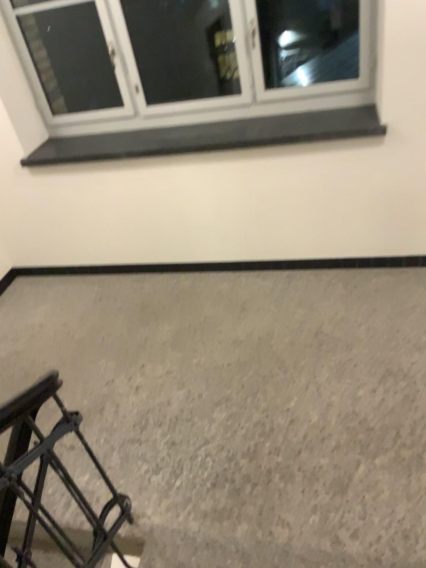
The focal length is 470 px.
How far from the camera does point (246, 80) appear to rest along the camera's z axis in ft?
9.62

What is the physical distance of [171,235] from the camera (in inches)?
133

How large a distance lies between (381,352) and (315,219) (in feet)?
3.17

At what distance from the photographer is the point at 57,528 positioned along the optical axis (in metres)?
1.68

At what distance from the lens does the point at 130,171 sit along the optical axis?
3.13 meters

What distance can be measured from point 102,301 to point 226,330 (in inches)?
41.5

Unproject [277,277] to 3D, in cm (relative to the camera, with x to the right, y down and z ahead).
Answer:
(47, 0, 335)

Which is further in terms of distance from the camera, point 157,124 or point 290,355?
point 157,124

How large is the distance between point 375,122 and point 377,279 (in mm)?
1003

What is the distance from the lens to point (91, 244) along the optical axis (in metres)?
3.58

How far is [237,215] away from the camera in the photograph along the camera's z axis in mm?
3180

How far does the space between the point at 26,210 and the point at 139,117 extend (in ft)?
3.68

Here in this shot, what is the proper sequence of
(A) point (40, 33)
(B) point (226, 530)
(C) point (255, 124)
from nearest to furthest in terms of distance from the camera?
1. (B) point (226, 530)
2. (C) point (255, 124)
3. (A) point (40, 33)

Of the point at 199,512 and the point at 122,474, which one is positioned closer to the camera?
the point at 199,512

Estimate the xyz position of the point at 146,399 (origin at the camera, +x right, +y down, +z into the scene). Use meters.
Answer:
(-0.37, 0.69, 2.66)

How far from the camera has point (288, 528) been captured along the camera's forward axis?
77.0 inches

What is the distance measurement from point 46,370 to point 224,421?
4.13 ft

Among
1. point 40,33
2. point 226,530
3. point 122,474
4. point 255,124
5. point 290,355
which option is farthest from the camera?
point 40,33

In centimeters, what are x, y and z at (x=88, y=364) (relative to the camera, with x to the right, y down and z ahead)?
(-78, 55, 297)

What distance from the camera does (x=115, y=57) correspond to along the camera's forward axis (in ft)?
9.94

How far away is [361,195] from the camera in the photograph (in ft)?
9.55

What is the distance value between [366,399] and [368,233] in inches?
45.6

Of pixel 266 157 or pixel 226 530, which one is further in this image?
pixel 266 157
